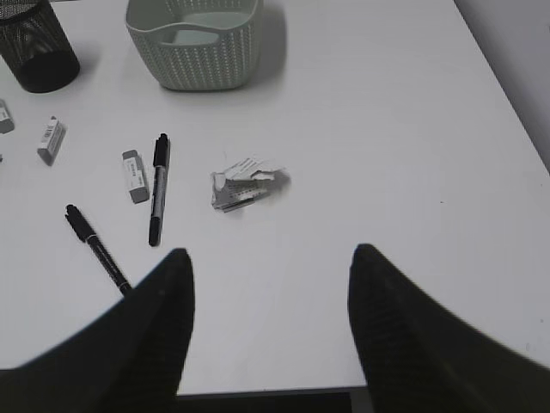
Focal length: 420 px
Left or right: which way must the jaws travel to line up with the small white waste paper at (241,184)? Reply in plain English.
Looks like left.

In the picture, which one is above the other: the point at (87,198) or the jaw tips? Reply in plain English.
The point at (87,198) appears above the jaw tips in the picture.

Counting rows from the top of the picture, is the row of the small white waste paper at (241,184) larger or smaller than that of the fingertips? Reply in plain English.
The row number is smaller for the small white waste paper at (241,184).

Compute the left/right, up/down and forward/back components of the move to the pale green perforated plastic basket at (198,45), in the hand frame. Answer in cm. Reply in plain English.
7.2 centimeters left, 2.7 centimeters up and 37.7 centimeters forward, relative to the hand.

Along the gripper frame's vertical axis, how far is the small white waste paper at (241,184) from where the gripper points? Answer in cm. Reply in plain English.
The up/down offset of the small white waste paper at (241,184) from the tool axis, in the gripper's frame, is 9.1 centimeters down.

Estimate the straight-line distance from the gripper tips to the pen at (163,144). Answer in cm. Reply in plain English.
I estimate 36.4 centimeters.

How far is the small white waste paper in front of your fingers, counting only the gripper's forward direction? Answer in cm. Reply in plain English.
Approx. 27.6 centimeters.

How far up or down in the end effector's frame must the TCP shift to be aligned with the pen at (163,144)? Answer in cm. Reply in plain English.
In the gripper's frame, the vertical correction needed to align with the pen at (163,144) is 7.0 centimeters down.

